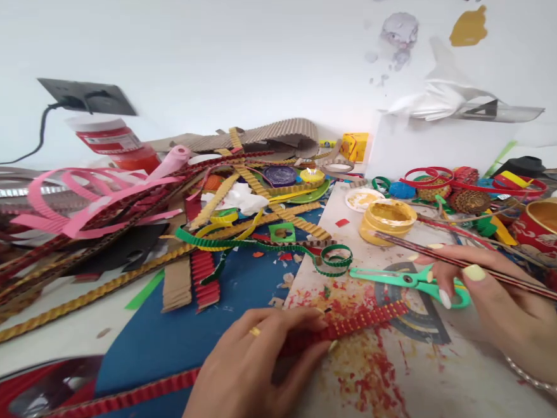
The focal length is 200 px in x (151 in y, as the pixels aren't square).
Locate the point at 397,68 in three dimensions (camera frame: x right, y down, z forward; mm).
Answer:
(243, -395, 348)

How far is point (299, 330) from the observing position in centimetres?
17.4

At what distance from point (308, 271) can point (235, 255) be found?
0.095 m

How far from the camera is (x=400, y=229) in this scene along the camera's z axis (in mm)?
222

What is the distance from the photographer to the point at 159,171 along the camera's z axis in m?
0.352

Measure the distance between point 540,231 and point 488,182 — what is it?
0.477 ft

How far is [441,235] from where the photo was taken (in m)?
0.236

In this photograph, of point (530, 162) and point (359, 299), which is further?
point (530, 162)

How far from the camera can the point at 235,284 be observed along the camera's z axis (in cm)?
24.2

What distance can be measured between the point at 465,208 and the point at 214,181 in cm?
38.6

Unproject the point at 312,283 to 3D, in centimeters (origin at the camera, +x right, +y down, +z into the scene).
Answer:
(3.7, 10.4, 21.6)

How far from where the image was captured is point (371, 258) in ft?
0.745

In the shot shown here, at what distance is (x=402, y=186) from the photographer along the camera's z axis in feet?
0.937

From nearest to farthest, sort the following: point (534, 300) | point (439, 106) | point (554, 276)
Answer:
1. point (534, 300)
2. point (554, 276)
3. point (439, 106)

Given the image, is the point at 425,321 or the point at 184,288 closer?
the point at 425,321

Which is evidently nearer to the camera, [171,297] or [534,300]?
[534,300]

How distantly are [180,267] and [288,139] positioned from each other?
441 millimetres

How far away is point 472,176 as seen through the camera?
0.251m

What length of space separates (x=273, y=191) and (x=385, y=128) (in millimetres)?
224

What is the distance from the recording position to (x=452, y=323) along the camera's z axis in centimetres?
15.8

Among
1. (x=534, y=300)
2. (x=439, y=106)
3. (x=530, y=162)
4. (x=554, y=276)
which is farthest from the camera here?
(x=530, y=162)

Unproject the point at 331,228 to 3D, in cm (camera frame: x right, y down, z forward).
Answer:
(7.5, 3.7, 27.7)

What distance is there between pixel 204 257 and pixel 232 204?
0.284 ft
